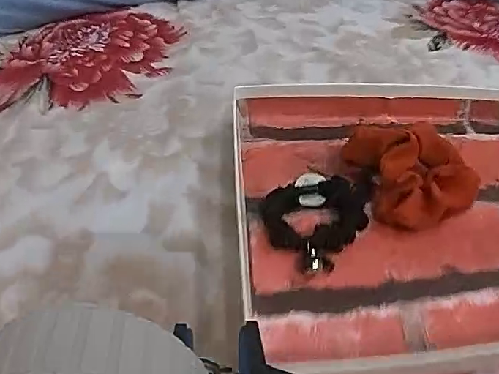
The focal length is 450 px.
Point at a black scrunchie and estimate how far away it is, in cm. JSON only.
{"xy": [346, 200], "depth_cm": 28.1}
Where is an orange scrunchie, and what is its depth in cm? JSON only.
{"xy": [424, 178], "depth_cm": 27.6}
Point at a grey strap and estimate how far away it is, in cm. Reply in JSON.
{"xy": [77, 346], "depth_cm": 8.4}
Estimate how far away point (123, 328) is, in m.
0.091
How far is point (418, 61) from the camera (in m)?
0.435
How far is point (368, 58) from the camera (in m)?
0.442
